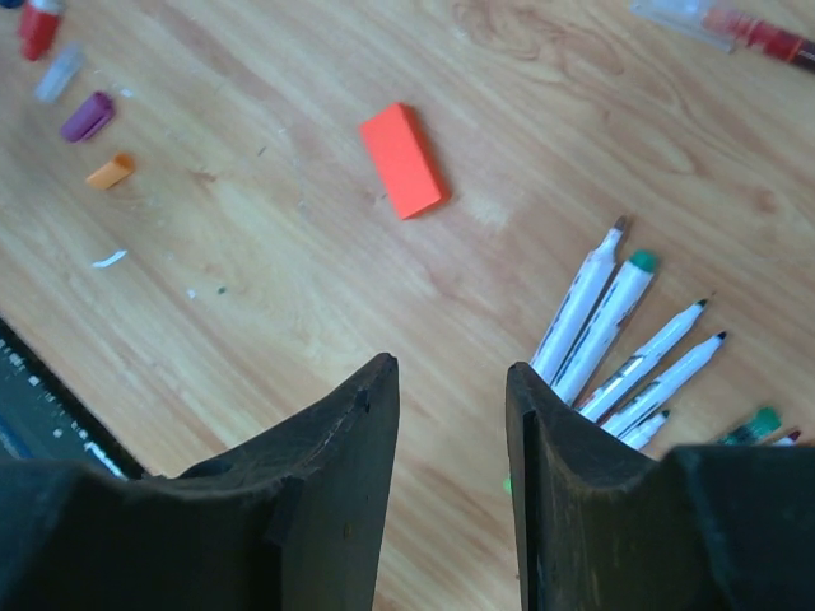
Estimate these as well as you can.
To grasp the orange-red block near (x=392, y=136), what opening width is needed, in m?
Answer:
about 0.03 m
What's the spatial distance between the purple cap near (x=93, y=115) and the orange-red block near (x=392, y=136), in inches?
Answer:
about 8 in
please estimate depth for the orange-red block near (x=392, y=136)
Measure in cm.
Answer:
about 26 cm
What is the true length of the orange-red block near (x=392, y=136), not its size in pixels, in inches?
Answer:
about 2 in
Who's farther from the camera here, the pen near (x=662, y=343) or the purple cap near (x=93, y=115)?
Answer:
the purple cap
